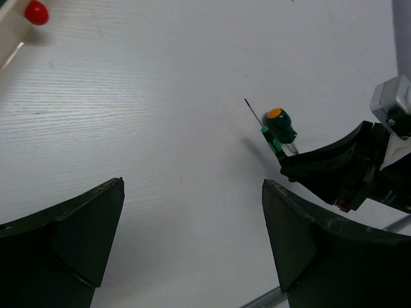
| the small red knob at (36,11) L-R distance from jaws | left by 13.6 centimetres |
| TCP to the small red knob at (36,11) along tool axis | 14.7 centimetres |
